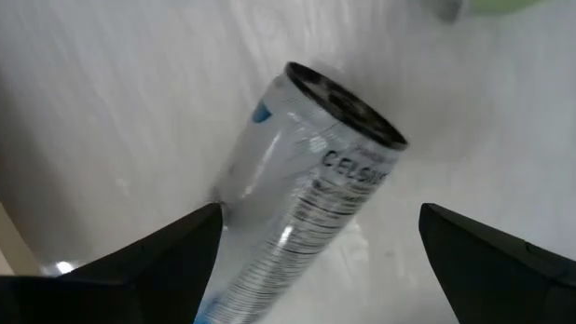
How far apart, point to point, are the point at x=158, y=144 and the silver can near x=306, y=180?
112 mm
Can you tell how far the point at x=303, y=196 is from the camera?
97 mm
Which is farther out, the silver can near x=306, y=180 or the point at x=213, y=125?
The point at x=213, y=125
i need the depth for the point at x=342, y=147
90 mm
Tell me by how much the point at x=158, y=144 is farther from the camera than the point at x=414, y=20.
46 mm
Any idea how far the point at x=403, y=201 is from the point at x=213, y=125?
106 mm
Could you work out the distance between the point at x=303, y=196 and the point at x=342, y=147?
20 mm
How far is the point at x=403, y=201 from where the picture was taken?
153 mm
